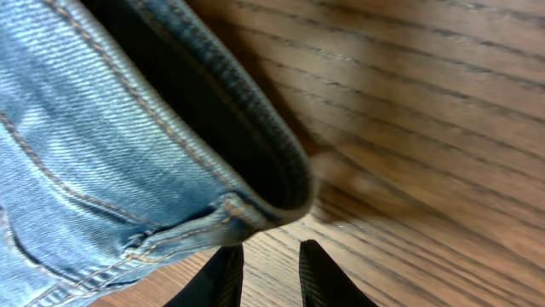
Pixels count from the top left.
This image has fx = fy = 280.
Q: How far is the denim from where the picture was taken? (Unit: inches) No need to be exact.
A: 4
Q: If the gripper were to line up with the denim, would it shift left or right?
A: left
